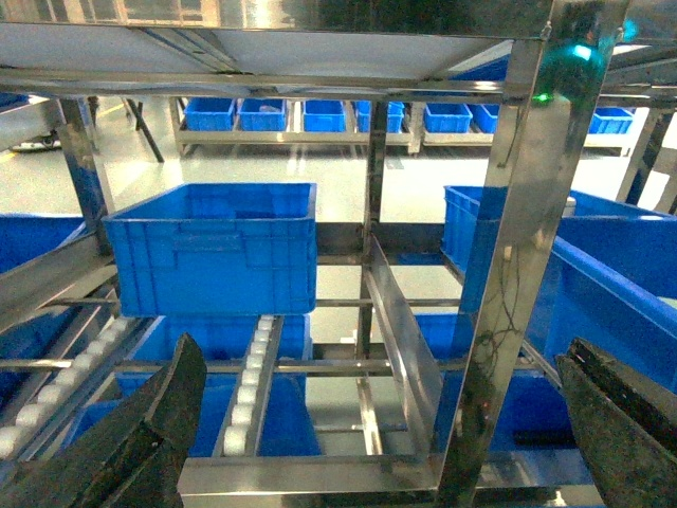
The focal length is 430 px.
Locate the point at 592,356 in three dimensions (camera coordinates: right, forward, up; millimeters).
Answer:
(51, 90, -20)

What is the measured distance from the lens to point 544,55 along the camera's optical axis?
0.705 ft

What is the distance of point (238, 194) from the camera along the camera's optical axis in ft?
3.404

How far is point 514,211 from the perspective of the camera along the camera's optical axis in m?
0.258

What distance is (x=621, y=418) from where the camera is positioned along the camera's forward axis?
7.7 cm

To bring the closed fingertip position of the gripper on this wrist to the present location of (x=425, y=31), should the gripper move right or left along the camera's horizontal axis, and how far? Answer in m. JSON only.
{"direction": "right", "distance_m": 0.029}

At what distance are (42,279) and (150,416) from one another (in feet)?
3.112

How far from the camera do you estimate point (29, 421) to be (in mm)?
471

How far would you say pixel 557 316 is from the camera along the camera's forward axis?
0.544m

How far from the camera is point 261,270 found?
676 millimetres

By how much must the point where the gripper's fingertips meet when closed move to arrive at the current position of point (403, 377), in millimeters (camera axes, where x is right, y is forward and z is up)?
(70, 529, -144)

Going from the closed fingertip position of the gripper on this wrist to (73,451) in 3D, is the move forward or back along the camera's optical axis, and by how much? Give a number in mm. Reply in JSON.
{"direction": "back", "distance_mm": 29}

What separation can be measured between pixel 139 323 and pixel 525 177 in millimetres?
669

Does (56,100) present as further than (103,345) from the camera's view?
Yes

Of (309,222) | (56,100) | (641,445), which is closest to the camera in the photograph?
(641,445)

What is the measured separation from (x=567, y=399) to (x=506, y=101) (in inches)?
7.73

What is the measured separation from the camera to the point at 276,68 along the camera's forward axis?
41.1 cm

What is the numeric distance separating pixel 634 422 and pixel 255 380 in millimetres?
528

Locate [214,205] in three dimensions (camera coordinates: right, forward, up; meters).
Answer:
(-0.328, 1.038, 0.140)

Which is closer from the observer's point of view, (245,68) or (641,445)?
(641,445)

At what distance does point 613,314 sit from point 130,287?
0.657 meters

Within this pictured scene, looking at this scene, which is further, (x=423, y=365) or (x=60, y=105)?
(x=60, y=105)

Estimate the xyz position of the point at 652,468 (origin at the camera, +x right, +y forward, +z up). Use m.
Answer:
(0.050, 0.071, -0.034)

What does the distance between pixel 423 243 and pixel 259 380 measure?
669mm

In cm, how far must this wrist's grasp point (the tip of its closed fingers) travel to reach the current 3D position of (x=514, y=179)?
18.6

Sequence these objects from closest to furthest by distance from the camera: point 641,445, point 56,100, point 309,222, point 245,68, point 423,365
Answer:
point 641,445
point 245,68
point 423,365
point 309,222
point 56,100

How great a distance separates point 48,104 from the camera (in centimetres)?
85.6
